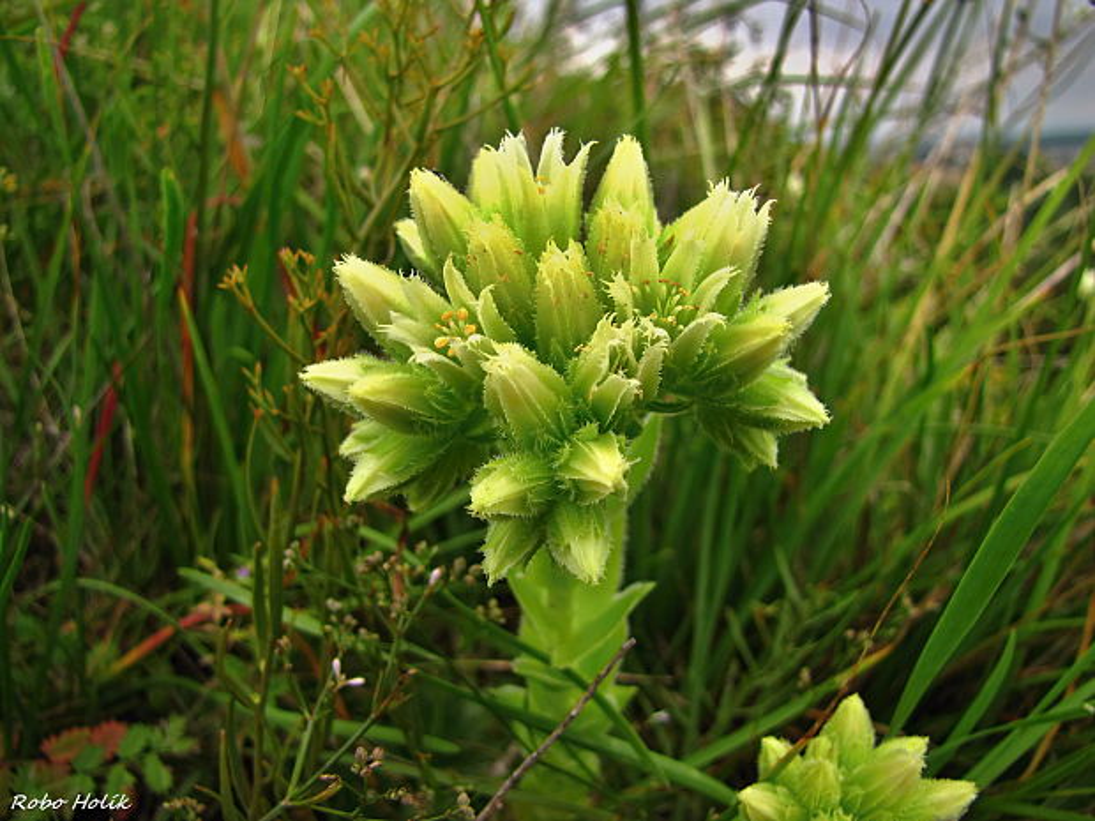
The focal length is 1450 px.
Input: Can you tell if the grass blade at x=996, y=558 is more than 10 centimetres away from the camera?
Output: yes
Input: How much farther away does the thick green stalk at x=571, y=647 sit than the pale green bud at x=564, y=302?
Output: Around 3.2 centimetres deeper.
Input: I need to know: is the spot at x=45, y=465 nearer the camera than the spot at x=740, y=371 is?
Output: no
Input: Which one is farther, camera-wise: the spot at x=564, y=671 or the spot at x=560, y=461?
Output: The spot at x=564, y=671, by depth.
Input: Distance, the pale green bud at x=564, y=302 to the thick green stalk at x=571, y=647?
Output: It comes to 6.0 centimetres.
